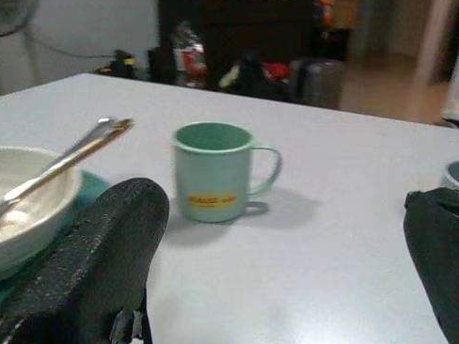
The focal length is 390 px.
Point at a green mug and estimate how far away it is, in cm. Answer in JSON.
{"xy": [214, 173], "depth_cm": 35.0}
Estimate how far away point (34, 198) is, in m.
0.303
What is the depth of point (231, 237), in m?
0.360
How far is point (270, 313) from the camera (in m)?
0.283
